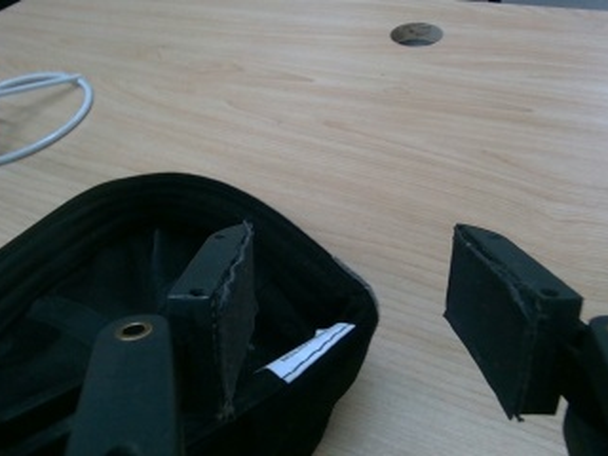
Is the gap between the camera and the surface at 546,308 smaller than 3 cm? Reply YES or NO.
NO
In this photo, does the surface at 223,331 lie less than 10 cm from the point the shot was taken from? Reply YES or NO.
YES
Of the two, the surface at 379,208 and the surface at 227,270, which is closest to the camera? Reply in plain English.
Pretty sure it's the surface at 227,270.
